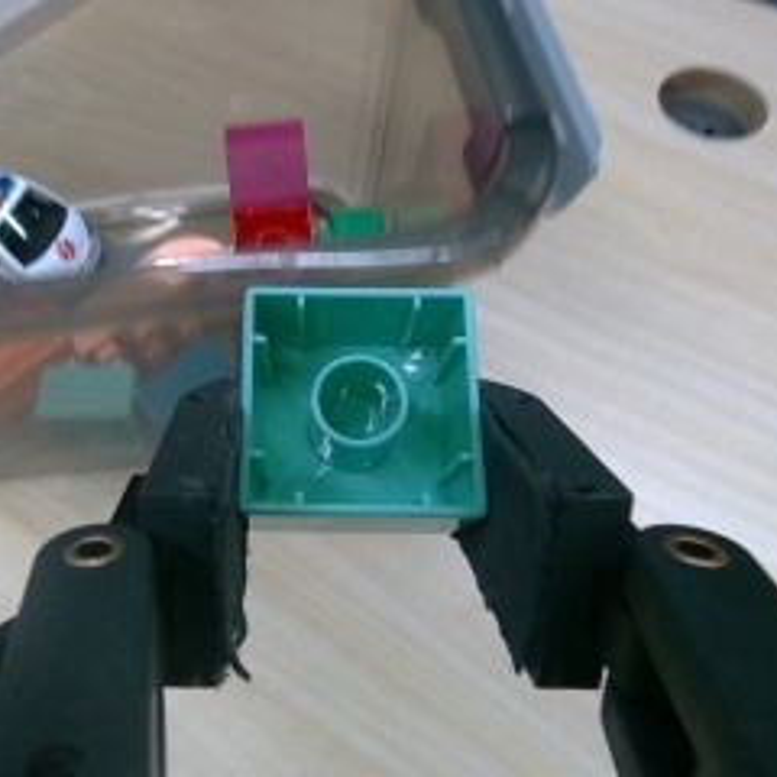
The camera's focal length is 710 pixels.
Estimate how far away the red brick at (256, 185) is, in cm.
28.8
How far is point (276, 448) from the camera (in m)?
0.10
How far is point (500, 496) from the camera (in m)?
0.09
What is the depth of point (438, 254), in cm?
13.8
